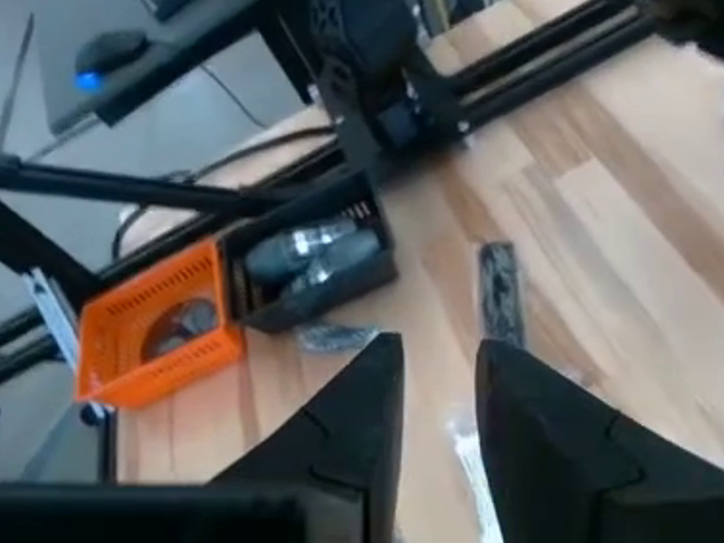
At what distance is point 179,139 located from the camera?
8.149 feet

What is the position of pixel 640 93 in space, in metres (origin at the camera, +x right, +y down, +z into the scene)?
(0.253, -0.162, 0.550)

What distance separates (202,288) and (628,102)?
0.432m

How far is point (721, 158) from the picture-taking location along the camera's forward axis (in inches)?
18.79

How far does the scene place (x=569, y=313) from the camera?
46.0 cm

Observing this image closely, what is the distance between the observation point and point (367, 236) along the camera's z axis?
1.733 ft

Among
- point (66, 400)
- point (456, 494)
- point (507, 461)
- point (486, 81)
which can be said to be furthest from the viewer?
point (66, 400)

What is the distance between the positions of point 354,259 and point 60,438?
149.6 centimetres

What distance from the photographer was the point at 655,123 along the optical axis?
52.4 cm

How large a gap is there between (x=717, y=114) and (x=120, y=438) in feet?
1.943

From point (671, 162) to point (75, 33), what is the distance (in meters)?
0.928

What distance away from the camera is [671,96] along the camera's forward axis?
1.748ft

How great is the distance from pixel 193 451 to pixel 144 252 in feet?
0.759

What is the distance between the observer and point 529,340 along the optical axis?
461 mm

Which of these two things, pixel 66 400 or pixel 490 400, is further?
pixel 66 400

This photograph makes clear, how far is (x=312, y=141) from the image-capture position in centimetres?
70.6

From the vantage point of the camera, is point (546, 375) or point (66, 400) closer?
point (546, 375)

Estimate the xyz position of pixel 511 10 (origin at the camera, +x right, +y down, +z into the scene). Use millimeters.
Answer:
(171, -297, 692)

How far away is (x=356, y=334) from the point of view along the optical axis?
1.717 feet

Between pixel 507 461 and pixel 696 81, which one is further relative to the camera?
pixel 696 81

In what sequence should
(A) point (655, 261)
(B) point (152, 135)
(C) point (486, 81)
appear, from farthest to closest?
(B) point (152, 135), (C) point (486, 81), (A) point (655, 261)

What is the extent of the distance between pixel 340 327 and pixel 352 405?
1.517 ft

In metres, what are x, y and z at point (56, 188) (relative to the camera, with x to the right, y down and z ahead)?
(-0.264, -0.072, 0.544)
